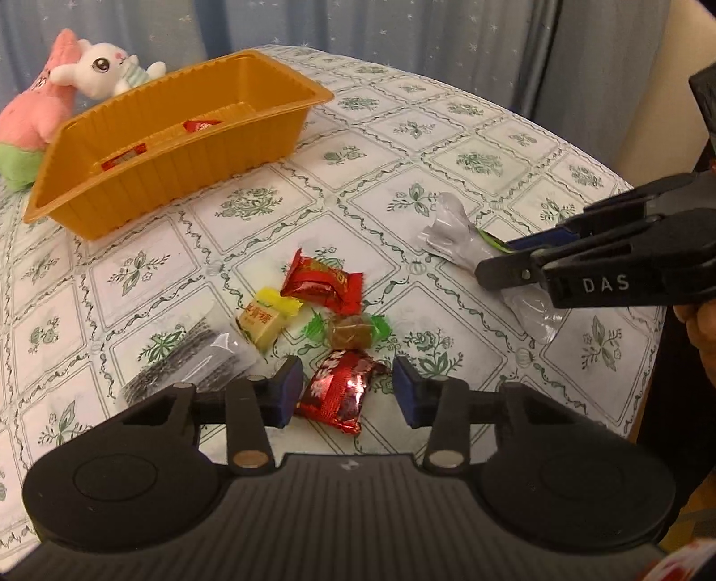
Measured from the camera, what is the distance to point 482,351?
0.174 m

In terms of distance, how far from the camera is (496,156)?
0.298m

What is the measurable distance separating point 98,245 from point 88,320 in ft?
0.256

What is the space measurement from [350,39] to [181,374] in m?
0.928

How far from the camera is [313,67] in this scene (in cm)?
45.9

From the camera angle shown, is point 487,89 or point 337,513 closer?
point 337,513

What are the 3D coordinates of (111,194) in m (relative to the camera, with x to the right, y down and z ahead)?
(-0.180, -0.068, 0.200)

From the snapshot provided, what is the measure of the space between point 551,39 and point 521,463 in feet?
4.392

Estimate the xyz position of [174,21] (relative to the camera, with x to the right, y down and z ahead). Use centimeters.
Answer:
(-35.7, -53.6, 45.0)

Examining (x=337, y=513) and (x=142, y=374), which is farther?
(x=142, y=374)

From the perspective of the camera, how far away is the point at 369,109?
35.7 cm

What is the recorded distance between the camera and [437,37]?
33.74 inches

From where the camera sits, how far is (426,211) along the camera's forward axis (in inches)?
9.56

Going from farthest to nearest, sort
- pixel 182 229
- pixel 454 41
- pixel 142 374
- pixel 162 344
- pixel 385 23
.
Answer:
1. pixel 454 41
2. pixel 385 23
3. pixel 182 229
4. pixel 162 344
5. pixel 142 374

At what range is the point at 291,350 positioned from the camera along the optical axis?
0.576 feet

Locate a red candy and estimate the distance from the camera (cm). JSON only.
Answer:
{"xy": [339, 391], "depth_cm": 14.7}

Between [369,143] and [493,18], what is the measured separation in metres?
1.030

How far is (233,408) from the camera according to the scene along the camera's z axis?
0.080 m
